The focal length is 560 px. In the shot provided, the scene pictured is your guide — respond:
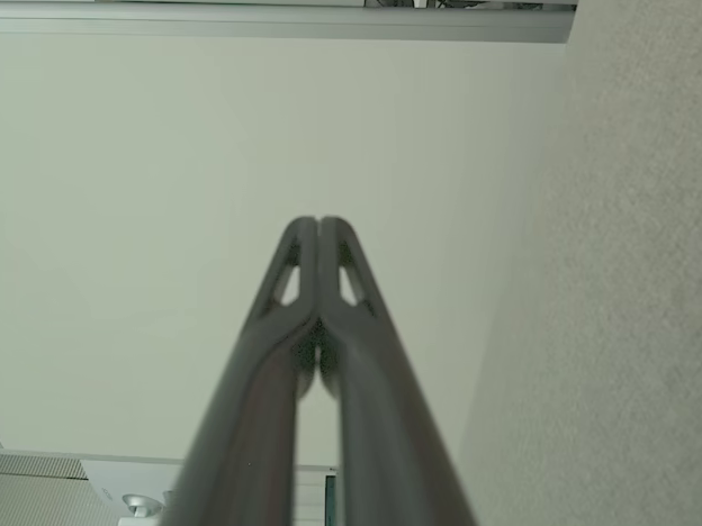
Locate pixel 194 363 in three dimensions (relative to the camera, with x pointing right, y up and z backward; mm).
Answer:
(-296, -186, -1055)

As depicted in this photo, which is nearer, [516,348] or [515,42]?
[516,348]

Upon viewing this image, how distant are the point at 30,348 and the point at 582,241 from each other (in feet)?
3.369

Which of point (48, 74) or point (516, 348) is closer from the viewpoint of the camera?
point (516, 348)

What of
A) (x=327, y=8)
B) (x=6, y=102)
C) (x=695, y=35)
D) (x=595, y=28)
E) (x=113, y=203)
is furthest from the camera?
(x=113, y=203)

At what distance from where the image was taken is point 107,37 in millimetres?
649

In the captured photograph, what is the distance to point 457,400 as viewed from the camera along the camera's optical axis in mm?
1120

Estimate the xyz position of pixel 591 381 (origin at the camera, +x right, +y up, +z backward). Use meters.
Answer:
(0.130, -0.063, -0.315)

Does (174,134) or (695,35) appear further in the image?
(174,134)

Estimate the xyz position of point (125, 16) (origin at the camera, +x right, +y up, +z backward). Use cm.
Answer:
(-27.3, 29.9, -63.0)

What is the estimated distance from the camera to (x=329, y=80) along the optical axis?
690 mm

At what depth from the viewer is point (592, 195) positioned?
1.036ft

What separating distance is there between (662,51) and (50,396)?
1209mm

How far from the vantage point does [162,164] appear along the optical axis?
0.770 meters

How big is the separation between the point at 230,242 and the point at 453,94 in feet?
1.330

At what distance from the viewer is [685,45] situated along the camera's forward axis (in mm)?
225

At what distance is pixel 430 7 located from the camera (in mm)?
642

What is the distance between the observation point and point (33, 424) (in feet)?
3.885

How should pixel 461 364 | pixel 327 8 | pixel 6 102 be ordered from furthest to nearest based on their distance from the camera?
pixel 461 364
pixel 6 102
pixel 327 8

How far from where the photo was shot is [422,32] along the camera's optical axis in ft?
2.136

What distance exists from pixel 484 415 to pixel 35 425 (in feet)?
3.417

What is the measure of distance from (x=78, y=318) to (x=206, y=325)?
0.227 m

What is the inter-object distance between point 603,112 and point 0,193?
0.833 meters
